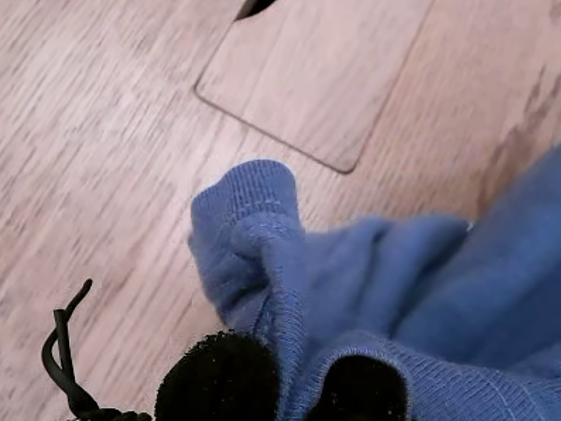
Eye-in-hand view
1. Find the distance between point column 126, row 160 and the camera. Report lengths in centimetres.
21.1 centimetres or so.
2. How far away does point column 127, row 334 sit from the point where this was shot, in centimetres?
Looks like 19.9 centimetres.
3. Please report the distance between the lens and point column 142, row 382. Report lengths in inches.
Looks like 7.8 inches.
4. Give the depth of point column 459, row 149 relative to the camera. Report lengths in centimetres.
Close to 23.6 centimetres.
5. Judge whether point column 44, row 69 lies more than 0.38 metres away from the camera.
No
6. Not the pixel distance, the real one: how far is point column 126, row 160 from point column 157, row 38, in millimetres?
About 60 millimetres, straight-line.
